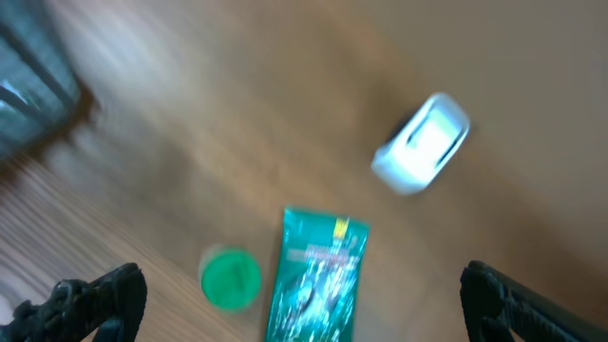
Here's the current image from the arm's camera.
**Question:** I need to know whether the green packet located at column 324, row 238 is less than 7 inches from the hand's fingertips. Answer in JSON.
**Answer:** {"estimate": false}

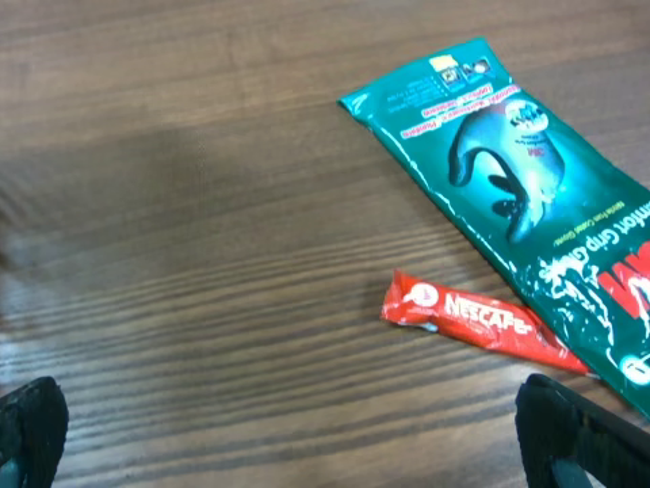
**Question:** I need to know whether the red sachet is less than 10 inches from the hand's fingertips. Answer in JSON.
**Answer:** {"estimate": true}

